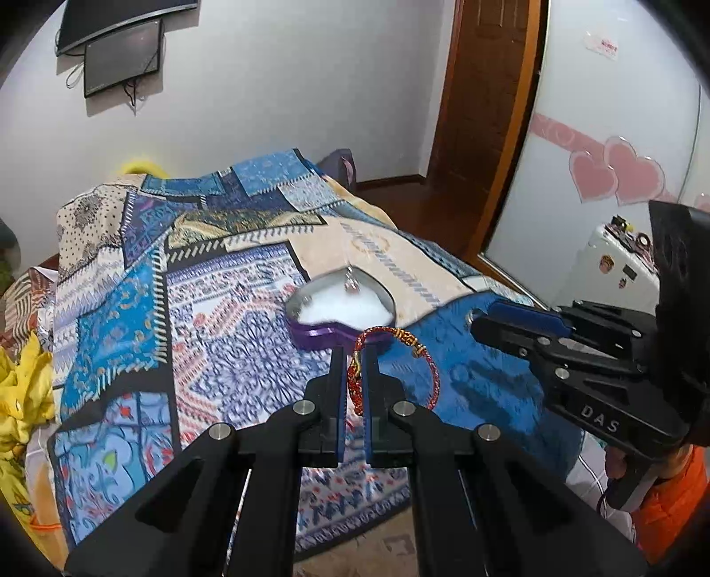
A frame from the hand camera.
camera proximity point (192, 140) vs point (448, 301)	point (448, 301)
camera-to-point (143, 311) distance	23.9 centimetres
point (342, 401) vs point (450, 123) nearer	point (342, 401)
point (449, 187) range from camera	201.2 centimetres
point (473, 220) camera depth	191.0 centimetres
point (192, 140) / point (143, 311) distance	127.1 centimetres
